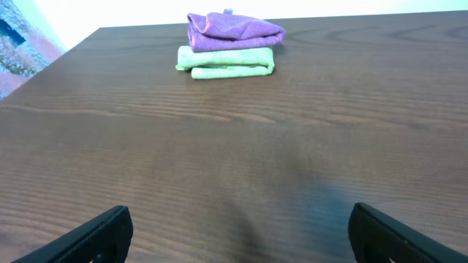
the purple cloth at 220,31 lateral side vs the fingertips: Left.
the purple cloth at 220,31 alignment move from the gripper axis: 2.4 cm to the left, 5.0 cm up.
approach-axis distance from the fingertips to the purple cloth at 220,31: 32.6 cm.
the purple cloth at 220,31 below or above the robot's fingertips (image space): Above.
